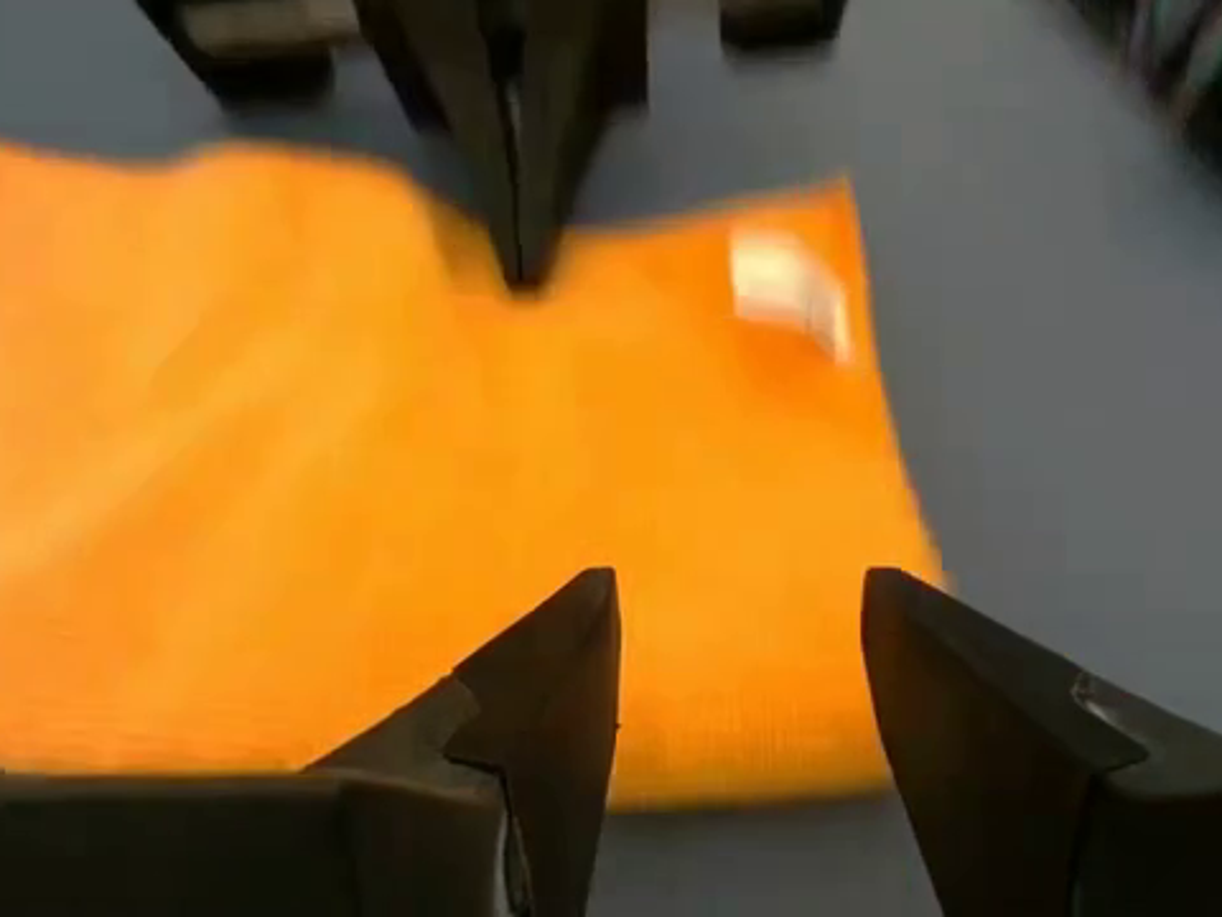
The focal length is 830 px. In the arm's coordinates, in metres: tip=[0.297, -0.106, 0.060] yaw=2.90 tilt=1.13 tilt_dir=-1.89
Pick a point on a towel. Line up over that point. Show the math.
Towel: at (327, 459)
Going straight down, the gripper lands at: (671, 780)
Offset right in the picture ≈ -0.078 m
Offset up in the picture ≈ 0.064 m
Picture right, in the arm's axes = (cos(yaw), sin(yaw)) = (cos(2.90), sin(2.90)) = (-0.971, 0.239)
Picture up, in the arm's axes = (-sin(yaw), cos(yaw)) = (-0.239, -0.971)
Move = offset right × picture right + offset up × picture up = -0.078 × (-0.971, 0.239) + 0.064 × (-0.239, -0.971) = (0.060, -0.081) m
Target = tip + move = (0.297, -0.106) + (0.060, -0.081) = (0.357, -0.187) m
Length of the move = √(0.060² + (-0.081)²) = 0.101 m
Lined up before moving (within 0.02 m)? 0.101 ≥ 0.02, so no
